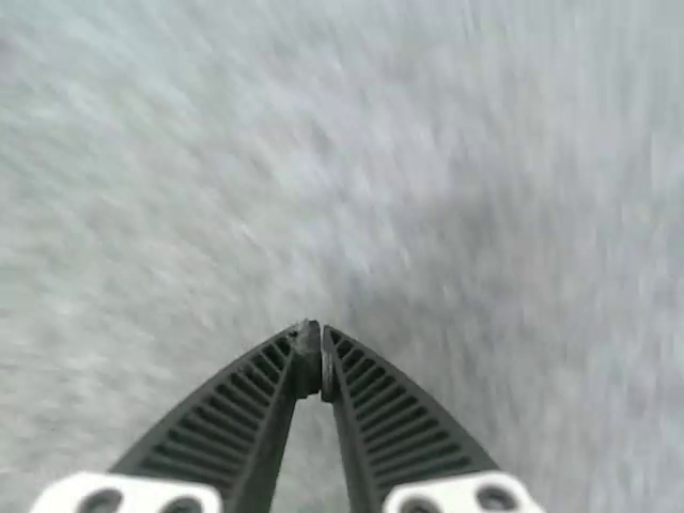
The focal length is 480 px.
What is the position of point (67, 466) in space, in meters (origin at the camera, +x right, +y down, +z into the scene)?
(-0.089, 0.071, 0.160)

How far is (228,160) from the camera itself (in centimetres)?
20.4

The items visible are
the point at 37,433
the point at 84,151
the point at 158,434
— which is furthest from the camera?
the point at 84,151

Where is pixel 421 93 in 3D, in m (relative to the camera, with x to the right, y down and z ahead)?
(0.040, -0.075, 0.229)

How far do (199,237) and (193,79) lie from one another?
0.07m

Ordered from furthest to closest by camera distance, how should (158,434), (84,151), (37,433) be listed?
(84,151), (37,433), (158,434)

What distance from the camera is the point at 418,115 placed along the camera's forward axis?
0.22 metres

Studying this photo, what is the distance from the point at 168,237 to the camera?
19.1cm

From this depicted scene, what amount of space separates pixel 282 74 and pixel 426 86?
0.224 feet

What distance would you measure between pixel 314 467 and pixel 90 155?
5.96 inches

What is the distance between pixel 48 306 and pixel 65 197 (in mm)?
45

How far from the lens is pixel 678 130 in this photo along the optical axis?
0.24 metres

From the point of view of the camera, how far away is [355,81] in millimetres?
225

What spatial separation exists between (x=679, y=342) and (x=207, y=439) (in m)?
0.20

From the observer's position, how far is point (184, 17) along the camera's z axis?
226 mm

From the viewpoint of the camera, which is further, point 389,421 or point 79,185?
point 79,185

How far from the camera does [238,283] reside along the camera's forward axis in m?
0.19

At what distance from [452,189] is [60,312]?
0.16 meters

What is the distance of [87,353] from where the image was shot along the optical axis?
173mm

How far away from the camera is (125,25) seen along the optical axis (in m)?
0.22

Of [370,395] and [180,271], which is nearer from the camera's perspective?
[370,395]

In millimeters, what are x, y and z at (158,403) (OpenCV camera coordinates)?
(-62, 53, 170)
